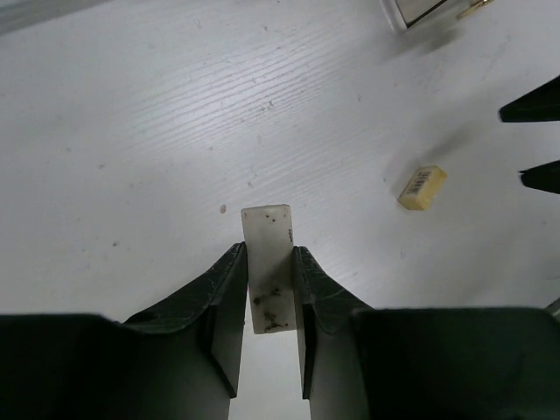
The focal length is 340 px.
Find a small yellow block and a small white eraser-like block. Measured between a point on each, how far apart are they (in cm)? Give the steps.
Small yellow block: pixel (426, 181), depth ≈ 24.6 cm
Small white eraser-like block: pixel (267, 223), depth ≈ 14.5 cm
Gap in the image plane ≈ 11.4 cm
Depth gap = 24.6 − 14.5 = 10.1 cm
Total distance = √(gap in the image plane² + depth gap²) = √(11.4² + 10.1²) = 15.2 cm
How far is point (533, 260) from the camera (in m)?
0.305
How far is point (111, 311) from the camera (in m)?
0.213
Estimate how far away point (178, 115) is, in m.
0.219
